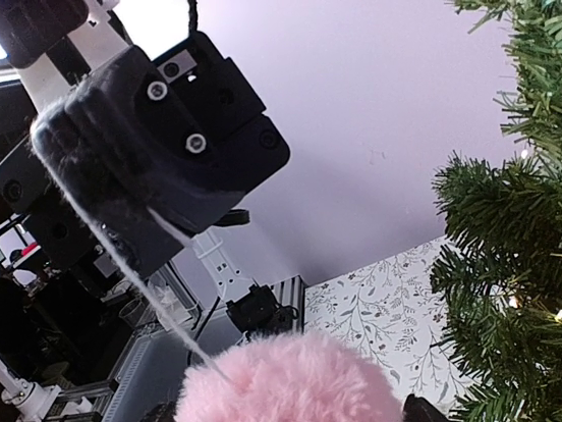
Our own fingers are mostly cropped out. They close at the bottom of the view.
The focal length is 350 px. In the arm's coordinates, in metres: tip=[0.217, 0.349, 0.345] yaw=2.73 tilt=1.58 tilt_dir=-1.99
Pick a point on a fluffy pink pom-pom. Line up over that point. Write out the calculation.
Fluffy pink pom-pom: pixel (307, 415)
Going straight down, the gripper lands at: (290, 420)
Error right in the image ≈ 0.009 m
Error up in the image ≈ -0.007 m
Image right, in the arm's axes = (cos(yaw), sin(yaw)) = (cos(2.73), sin(2.73)) = (-0.916, 0.400)
Image up, in the arm's axes = (-sin(yaw), cos(yaw)) = (-0.400, -0.916)
Move = error right * image right + error up * image up = 0.009 * (-0.916, 0.400) + (-0.007) * (-0.400, -0.916) = (-0.005, 0.010) m
New position = tip + move = (0.217, 0.349) + (-0.005, 0.010) = (0.212, 0.359) m
Length of the move = sqrt((-0.005)^2 + 0.010^2) = 0.011 m
Lined up to begin with (within 0.02 m)? 0.011 < 0.02, so yes
